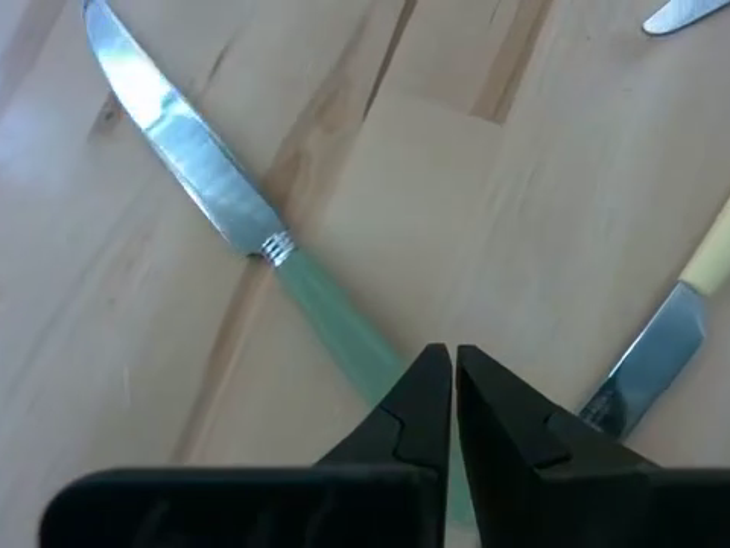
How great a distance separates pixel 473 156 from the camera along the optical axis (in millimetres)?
159

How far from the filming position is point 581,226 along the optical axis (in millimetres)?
151

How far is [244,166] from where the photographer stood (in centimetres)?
16.9

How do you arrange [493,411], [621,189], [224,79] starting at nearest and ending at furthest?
[493,411], [621,189], [224,79]

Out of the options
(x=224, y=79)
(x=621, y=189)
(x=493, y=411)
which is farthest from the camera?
(x=224, y=79)

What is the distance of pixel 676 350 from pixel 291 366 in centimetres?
11.8

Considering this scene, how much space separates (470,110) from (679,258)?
0.268 ft

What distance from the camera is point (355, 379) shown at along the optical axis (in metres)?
0.151

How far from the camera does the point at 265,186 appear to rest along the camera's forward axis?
0.547ft

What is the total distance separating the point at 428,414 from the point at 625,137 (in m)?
0.130

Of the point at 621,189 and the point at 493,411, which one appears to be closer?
the point at 493,411

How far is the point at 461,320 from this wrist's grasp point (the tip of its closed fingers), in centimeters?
4.6

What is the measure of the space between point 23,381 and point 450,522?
0.469 ft

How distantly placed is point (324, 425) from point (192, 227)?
0.254 ft

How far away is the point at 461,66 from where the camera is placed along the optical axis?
0.539 ft

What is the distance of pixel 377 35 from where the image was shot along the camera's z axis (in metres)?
0.170

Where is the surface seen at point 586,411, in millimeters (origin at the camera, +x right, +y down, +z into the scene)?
(66, 41, 142)

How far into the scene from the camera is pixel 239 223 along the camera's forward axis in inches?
6.47

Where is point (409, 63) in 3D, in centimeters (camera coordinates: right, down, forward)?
(1.5, -7.2, 16.7)

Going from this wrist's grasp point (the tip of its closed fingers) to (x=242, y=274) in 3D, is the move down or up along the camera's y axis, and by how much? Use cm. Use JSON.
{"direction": "up", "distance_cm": 2.0}

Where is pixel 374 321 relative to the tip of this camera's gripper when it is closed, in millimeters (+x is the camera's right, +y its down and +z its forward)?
(-16, -5, 47)

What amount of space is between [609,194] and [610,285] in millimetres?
30

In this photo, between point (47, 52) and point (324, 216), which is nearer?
point (324, 216)

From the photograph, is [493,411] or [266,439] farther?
[266,439]

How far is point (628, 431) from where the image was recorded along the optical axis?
0.139m

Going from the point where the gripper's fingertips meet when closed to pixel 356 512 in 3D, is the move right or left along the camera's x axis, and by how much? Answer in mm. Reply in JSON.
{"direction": "left", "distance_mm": 20}

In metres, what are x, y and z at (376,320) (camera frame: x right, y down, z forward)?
(0.004, 0.015, 0.156)
